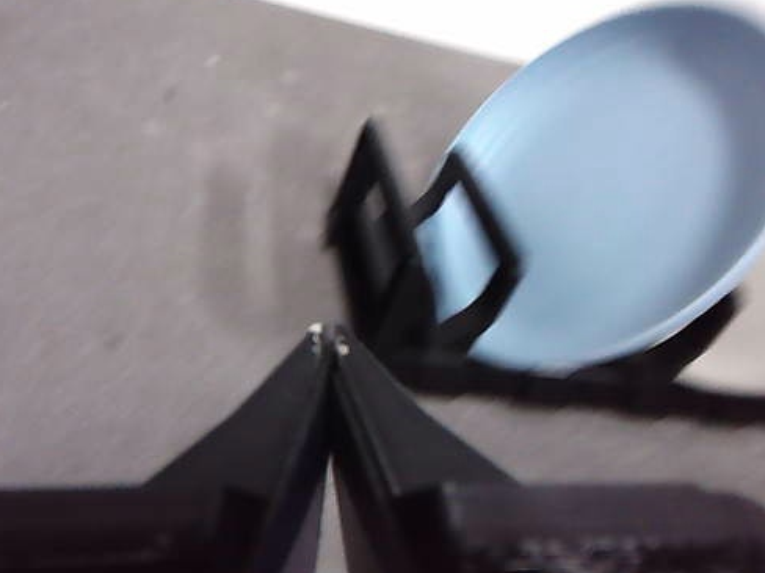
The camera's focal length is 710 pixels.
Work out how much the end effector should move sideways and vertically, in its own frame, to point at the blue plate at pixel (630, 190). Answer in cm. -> You'd move 14.9 cm right and 4.4 cm down.
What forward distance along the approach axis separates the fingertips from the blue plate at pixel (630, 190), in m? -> 0.218 m more.
